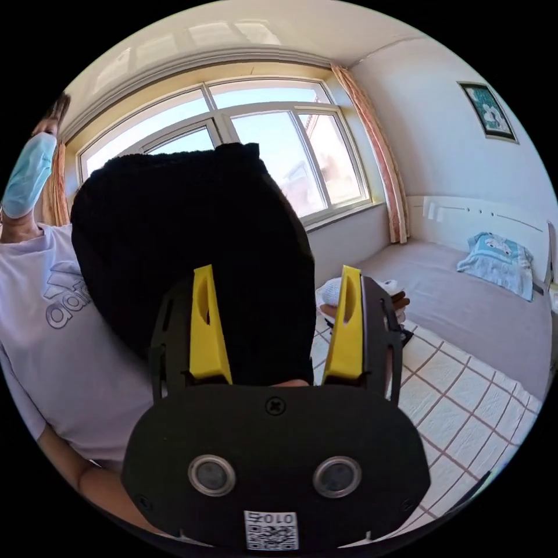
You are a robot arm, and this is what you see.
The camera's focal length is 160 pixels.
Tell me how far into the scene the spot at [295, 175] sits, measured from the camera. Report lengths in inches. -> Roughly 56.3 in.
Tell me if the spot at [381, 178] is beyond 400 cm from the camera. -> No.
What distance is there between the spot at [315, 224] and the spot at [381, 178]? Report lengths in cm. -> Roughly 111.1 cm.
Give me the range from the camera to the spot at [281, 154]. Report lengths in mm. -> Roughly 1312 mm.
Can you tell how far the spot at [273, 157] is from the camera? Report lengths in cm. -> Roughly 129.8 cm.
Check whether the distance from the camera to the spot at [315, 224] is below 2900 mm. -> Yes.
